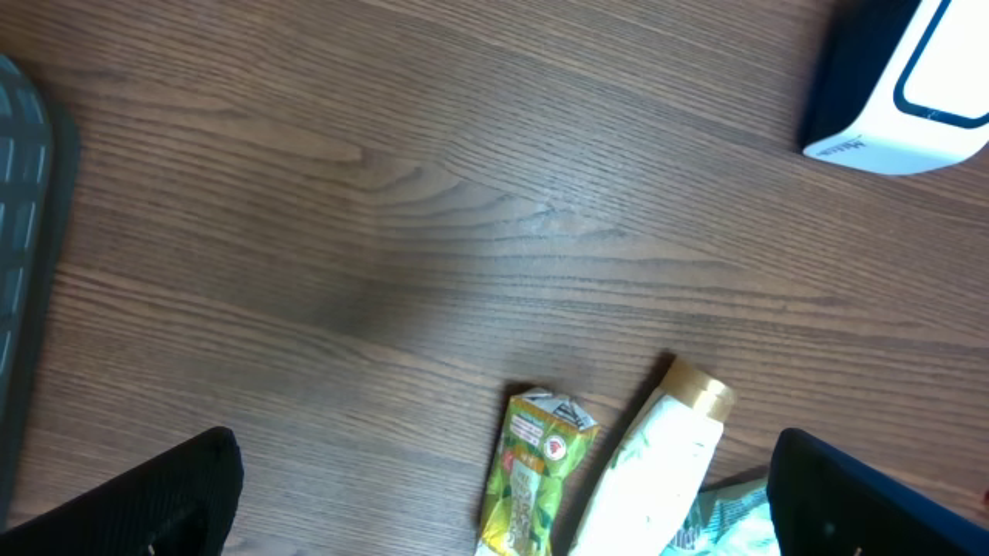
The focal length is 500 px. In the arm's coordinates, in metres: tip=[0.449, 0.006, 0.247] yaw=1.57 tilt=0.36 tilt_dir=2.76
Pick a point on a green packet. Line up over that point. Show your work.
Green packet: pixel (547, 430)
Spot straight below the gripper: (443, 285)
Offset right in the picture ≈ 0.062 m
Offset up in the picture ≈ -0.084 m
Picture right, in the arm's axes = (cos(yaw), sin(yaw)) = (cos(1.57), sin(1.57)) = (0.001, 1.000)
Picture up, in the arm's axes = (-sin(yaw), cos(yaw)) = (-1.000, 0.001)
Move = offset right * picture right + offset up * picture up = 0.062 * (0.001, 1.000) + (-0.084) * (-1.000, 0.001) = (0.084, 0.062) m
Goal = tip + move = (0.449, 0.006) + (0.084, 0.062) = (0.533, 0.068) m
Length of the move = sqrt(0.084^2 + 0.062^2) = 0.104 m
Lined up already (within 0.02 m)? 0.104 >= 0.02, so no
